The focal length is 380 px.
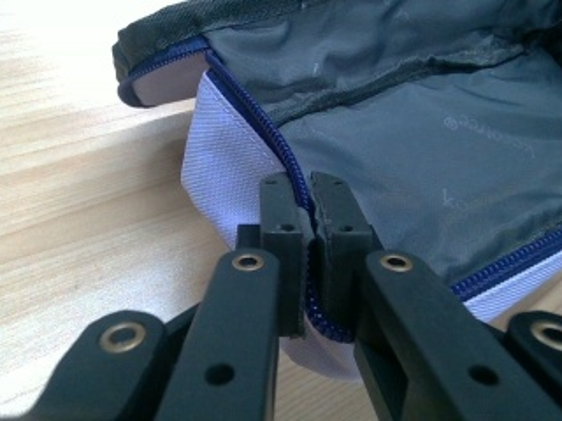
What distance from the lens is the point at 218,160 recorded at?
0.431 ft

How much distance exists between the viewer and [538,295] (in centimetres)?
23.8

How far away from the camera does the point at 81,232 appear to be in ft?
0.631

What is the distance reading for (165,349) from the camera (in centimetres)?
6.0

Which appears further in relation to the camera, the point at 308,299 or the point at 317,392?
the point at 317,392

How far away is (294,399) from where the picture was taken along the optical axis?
0.176 metres

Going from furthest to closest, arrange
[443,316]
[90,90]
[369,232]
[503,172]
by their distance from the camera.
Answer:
[90,90] > [503,172] > [369,232] > [443,316]

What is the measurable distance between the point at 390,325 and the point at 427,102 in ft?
0.514

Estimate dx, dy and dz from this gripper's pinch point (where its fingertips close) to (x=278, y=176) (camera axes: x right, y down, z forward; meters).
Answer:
(-0.004, -0.005, -0.001)

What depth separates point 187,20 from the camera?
6.12 inches

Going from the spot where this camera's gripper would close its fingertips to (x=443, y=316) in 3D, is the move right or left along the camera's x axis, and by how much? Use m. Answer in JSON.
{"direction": "right", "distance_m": 0.023}

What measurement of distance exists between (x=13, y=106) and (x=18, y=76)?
0.99 inches

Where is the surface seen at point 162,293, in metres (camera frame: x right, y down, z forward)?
(-0.058, 0.041, 0.186)

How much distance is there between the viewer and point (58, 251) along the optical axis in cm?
18.5

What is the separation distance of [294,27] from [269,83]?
0.116 feet

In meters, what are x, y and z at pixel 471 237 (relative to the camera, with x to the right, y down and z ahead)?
(0.067, 0.010, 0.134)

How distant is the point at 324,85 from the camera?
183 millimetres

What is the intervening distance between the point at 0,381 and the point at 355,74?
0.208 meters

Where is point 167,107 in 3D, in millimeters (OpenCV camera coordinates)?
(-74, -67, 248)

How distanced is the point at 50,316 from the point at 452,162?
18.9 cm

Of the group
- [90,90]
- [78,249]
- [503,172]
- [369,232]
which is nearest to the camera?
[369,232]

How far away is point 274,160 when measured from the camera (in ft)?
0.370

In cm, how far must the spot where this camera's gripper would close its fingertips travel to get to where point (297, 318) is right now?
3.7

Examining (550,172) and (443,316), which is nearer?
(443,316)

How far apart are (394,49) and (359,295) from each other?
157 millimetres

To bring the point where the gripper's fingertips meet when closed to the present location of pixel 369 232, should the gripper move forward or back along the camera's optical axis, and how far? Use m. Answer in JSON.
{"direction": "back", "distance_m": 0.026}

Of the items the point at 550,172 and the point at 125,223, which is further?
the point at 125,223
